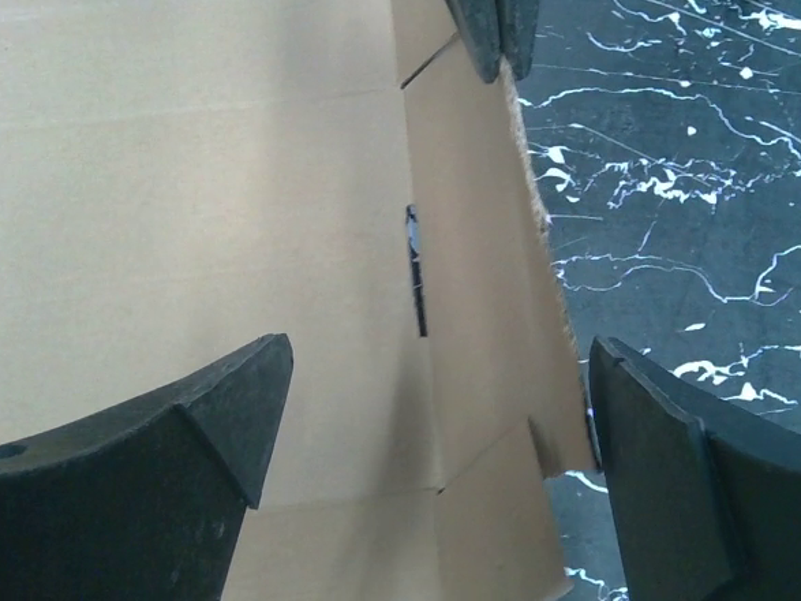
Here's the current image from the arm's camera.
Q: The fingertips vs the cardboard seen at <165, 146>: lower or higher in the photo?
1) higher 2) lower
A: 2
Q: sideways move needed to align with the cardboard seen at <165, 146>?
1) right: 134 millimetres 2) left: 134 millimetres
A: 2
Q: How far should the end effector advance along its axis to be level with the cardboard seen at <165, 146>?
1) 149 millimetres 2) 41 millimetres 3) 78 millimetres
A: 1
